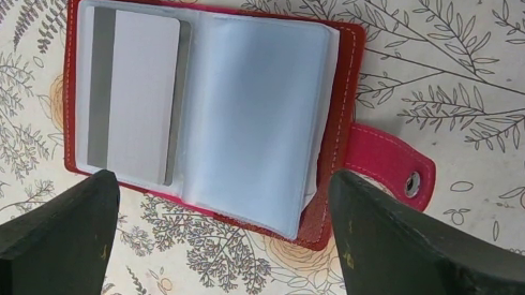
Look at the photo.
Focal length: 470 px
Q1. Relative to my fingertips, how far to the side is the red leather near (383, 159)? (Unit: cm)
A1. 6.6 cm to the right

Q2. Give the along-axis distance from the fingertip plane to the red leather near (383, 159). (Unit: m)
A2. approximately 0.030 m

